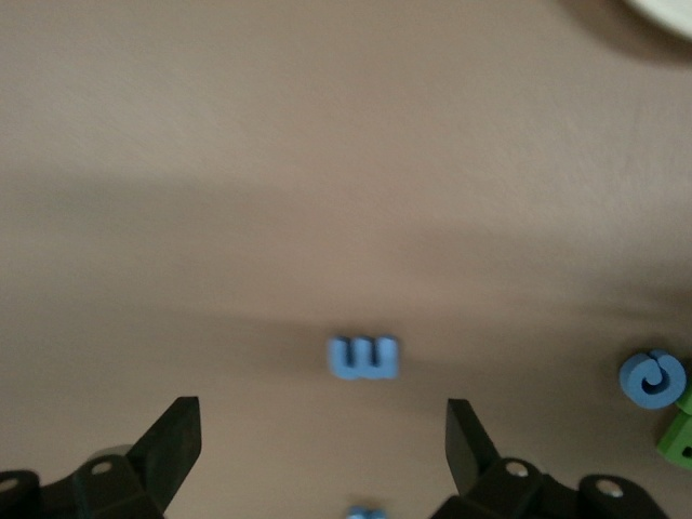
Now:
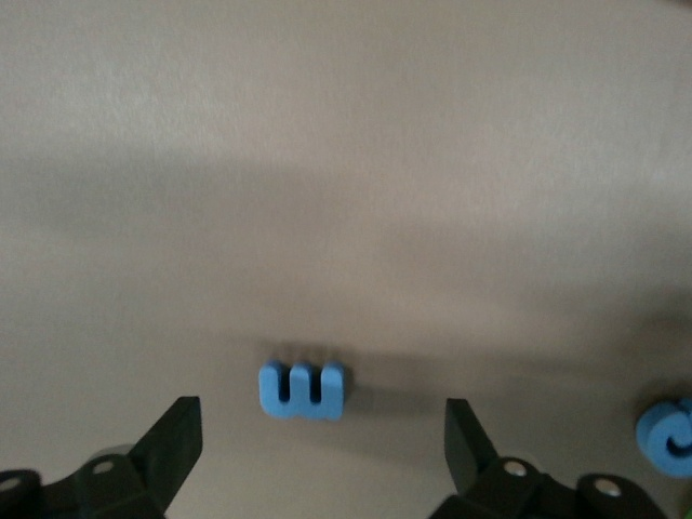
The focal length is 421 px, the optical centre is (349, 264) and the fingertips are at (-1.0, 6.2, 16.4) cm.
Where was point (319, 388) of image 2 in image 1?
[378, 355]
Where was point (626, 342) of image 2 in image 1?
[610, 307]
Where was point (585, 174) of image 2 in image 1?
[572, 183]
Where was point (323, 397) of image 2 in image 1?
[381, 362]
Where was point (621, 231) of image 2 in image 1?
[601, 225]
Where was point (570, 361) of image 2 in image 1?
[568, 325]
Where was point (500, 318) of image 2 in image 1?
[515, 295]
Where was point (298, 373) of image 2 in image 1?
[360, 344]
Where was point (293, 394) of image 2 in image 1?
[356, 360]
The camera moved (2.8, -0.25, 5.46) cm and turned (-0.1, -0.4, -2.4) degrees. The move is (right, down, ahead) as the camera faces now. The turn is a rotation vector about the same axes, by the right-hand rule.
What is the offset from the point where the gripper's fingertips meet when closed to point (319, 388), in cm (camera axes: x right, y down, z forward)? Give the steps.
In image 1: (378, 355)
Lens distortion: small
Without the rotation = (378, 355) rotated by (0.1, 0.4, 2.4) degrees = (377, 355)
Parallax in x = 377 - 319 = 58 px
Pixels from centre = 377 - 349 = 28 px
Depth = (focal length * move right - pixels from centre * move ahead) / parallax = (421 * 2.8 - 28 * 5.46) / 58 = (1178.8 - 152.88) / 58 = 1025.92 / 58 = 17.7 cm
Right of the camera = (x - centre x) * depth / focal length = (319 - 349) * 17.7 / 421 = -1.3 cm
Down from the camera = (y - centre y) * depth / focal length = (388 - 264) * 17.7 / 421 = 5.2 cm
Offset = (right, down, depth) - fingertips = (-1.3, 5.2, 17.7) - (-1.0, 6.2, 16.4) = (-0.3, -1.0, 1.3) cm
Between the fingers? maybe
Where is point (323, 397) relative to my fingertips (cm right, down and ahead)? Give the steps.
In image 1: (381, 362)
Lens distortion: small
Without the rotation = (381, 362) rotated by (0.1, 0.4, 2.4) degrees = (380, 363)
Parallax in x = 380 - 323 = 57 px
Pixels from centre = 380 - 349 = 31 px
Depth = (focal length * move right - pixels from centre * move ahead) / parallax = (421 * 2.8 - 31 * 5.46) / 57 = (1178.8 - 169.26) / 57 = 1009.54 / 57 = 17.7 cm
Right of the camera = (x - centre x) * depth / focal length = (323 - 349) * 17.7 / 421 = -1.1 cm
Down from the camera = (y - centre y) * depth / focal length = (397 - 264) * 17.7 / 421 = 5.6 cm
Offset = (right, down, depth) - fingertips = (-1.1, 5.6, 17.7) - (-1.0, 6.2, 16.4) = (-0.1, -0.6, 1.3) cm
Between the fingers? maybe
